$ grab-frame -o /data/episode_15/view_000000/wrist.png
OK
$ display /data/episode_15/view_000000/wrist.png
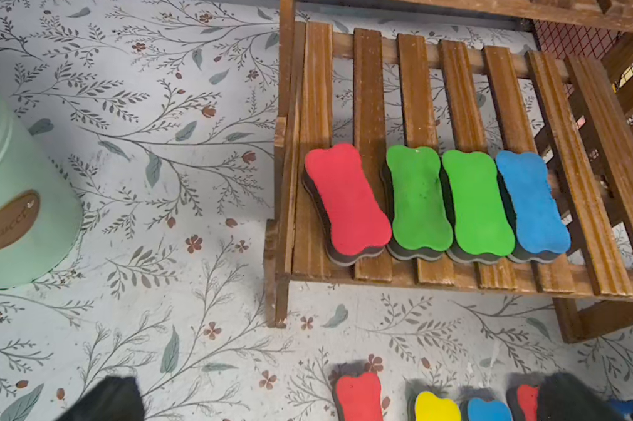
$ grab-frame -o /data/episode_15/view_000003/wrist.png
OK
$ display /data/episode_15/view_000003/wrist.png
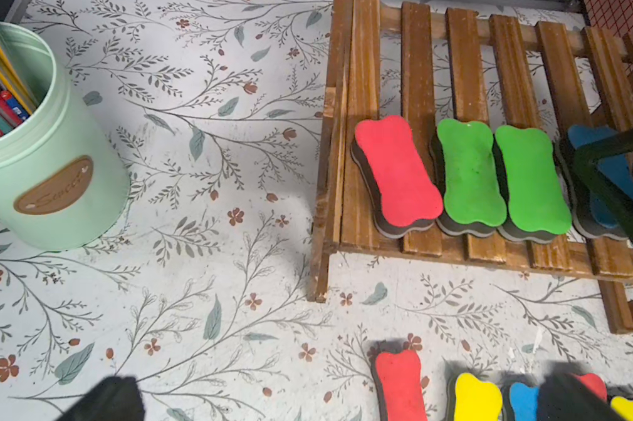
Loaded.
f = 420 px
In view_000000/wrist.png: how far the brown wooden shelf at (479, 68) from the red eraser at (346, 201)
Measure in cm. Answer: In the real scene, the brown wooden shelf at (479, 68) and the red eraser at (346, 201) are separated by 19.4 cm, point to point.
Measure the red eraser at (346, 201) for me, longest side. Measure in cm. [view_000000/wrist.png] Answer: The length of the red eraser at (346, 201) is about 7.0 cm.
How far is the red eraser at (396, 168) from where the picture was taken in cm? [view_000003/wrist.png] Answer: Along the camera's viewing axis, the red eraser at (396, 168) is 25.7 cm out.
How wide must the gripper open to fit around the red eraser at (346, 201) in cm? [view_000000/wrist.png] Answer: The red eraser at (346, 201) measures 3.6 cm across.
